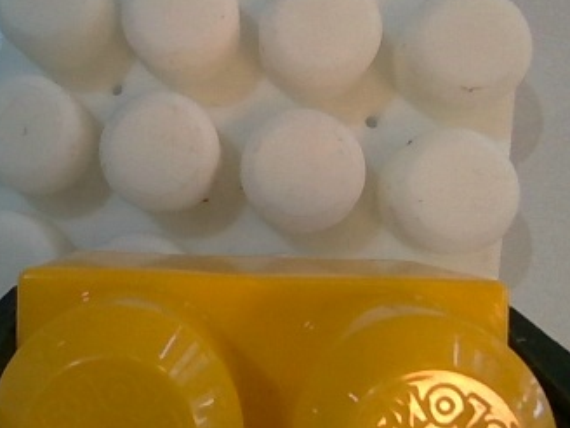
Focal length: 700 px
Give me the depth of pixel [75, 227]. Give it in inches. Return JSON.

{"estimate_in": 6.0}

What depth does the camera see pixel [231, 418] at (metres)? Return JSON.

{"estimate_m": 0.069}

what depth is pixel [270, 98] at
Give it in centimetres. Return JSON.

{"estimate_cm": 16.0}

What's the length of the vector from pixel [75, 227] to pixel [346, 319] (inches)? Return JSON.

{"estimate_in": 3.5}

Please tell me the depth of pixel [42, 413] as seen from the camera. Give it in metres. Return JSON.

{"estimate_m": 0.065}

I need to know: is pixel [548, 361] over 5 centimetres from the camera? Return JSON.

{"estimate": true}

